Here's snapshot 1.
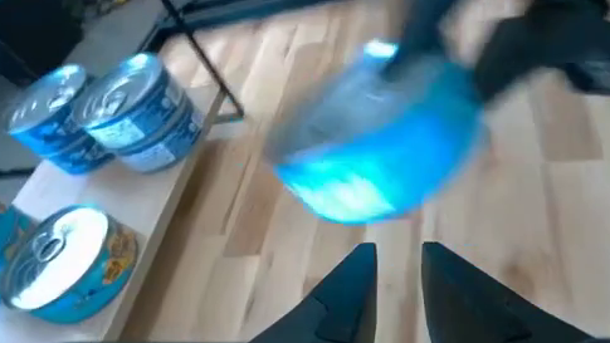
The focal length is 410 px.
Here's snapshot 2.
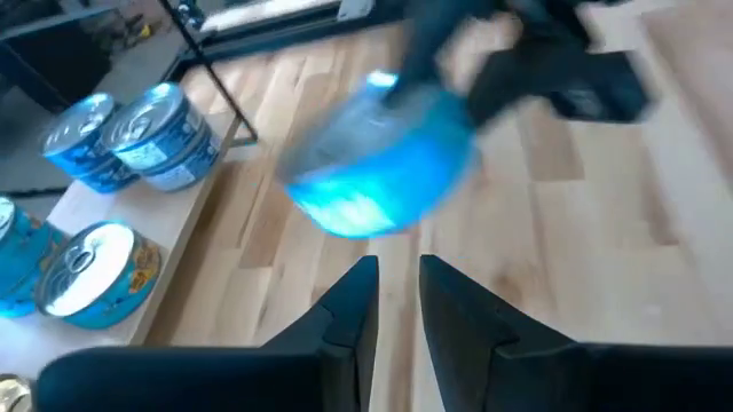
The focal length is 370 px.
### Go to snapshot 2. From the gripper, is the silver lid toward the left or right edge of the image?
Left.

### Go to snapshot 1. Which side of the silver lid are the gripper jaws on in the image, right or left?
Right.

